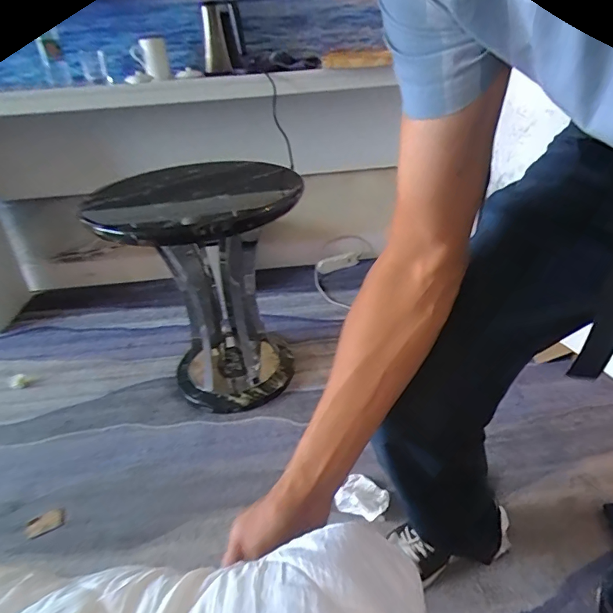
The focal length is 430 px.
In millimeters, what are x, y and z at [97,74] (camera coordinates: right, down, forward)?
(-527, -585, 1071)

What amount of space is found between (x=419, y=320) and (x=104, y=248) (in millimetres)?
1603

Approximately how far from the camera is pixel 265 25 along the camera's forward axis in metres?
1.24

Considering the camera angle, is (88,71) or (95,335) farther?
(95,335)

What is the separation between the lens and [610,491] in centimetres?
87.9

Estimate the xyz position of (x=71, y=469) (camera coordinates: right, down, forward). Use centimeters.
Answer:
(-55.3, 38.4, 100.1)

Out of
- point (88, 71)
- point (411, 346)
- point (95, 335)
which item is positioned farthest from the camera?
point (95, 335)

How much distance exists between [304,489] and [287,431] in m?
0.68

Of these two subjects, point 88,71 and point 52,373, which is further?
point 52,373

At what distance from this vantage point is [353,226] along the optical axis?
1812mm

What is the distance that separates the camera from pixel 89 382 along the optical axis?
127.1 centimetres

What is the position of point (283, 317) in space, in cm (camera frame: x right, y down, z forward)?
(-8.4, 4.1, 155.9)

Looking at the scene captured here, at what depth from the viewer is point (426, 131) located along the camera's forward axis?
30.2 cm

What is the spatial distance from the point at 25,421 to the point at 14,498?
0.26m

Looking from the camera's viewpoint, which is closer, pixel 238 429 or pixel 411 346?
pixel 411 346

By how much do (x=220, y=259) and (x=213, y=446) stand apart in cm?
52.7

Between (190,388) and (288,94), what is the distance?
2.735 ft

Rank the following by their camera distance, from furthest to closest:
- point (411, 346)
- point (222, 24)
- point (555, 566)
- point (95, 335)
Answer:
point (95, 335)
point (222, 24)
point (555, 566)
point (411, 346)

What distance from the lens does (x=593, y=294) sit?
415mm

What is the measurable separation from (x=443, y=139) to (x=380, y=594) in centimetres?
32.4

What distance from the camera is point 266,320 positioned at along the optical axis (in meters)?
1.52

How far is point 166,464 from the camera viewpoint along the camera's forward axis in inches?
40.51

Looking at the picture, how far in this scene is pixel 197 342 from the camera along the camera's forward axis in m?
1.31
